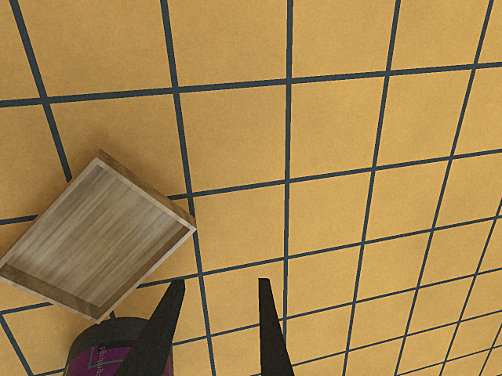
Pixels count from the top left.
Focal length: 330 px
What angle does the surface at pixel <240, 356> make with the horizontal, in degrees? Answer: About 0°
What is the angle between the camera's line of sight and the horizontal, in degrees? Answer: About 60°
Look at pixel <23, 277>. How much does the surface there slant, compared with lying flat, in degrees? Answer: About 90°
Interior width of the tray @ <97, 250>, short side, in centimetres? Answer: About 5 cm
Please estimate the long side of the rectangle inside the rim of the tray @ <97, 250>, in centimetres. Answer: About 7 cm
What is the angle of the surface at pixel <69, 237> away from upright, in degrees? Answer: About 90°
